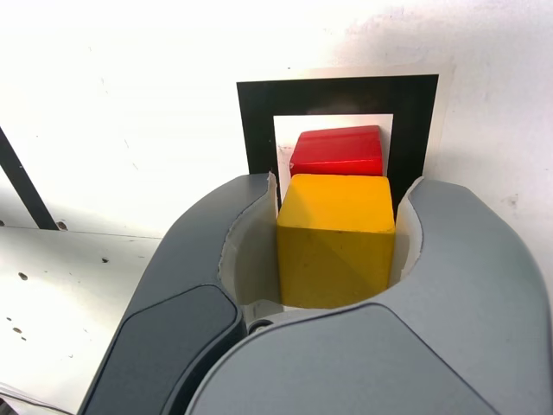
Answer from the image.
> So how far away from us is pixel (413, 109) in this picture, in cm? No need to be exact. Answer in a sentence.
From the viewpoint of this photo, pixel (413, 109) is 16 centimetres away.
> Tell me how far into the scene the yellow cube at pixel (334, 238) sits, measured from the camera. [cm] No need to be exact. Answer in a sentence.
The range from the camera to the yellow cube at pixel (334, 238) is 11 centimetres.
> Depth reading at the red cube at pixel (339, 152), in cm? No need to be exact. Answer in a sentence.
The distance from the camera to the red cube at pixel (339, 152) comes out to 15 centimetres.
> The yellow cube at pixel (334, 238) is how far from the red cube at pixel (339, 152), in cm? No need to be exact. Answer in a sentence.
From the red cube at pixel (339, 152) to the yellow cube at pixel (334, 238) it is 5 centimetres.
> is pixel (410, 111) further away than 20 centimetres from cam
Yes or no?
No
